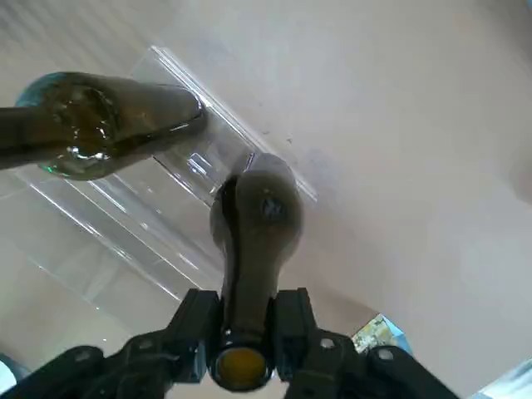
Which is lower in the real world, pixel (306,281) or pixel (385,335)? Pixel (306,281)
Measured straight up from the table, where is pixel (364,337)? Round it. About 0.02 m
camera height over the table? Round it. About 0.45 m
